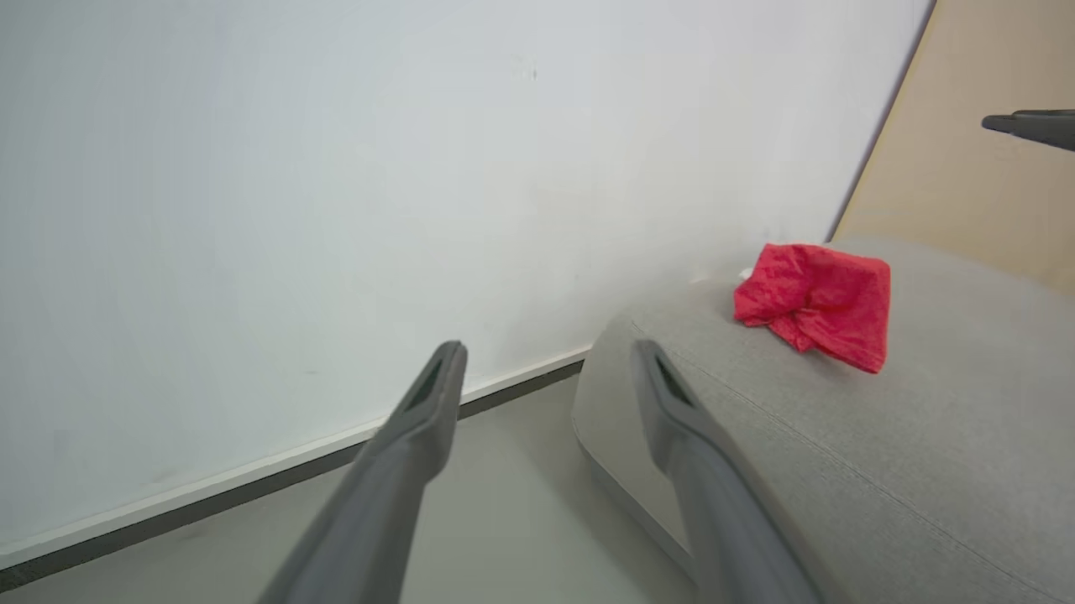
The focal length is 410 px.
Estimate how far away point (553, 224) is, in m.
0.716
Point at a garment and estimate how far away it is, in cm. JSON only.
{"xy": [820, 303], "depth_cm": 47.3}
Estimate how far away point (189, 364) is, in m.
0.475
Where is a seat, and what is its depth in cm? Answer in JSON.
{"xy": [839, 471], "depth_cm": 37.9}
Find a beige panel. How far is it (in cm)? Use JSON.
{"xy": [966, 184], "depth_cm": 97.3}
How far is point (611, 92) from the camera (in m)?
0.653
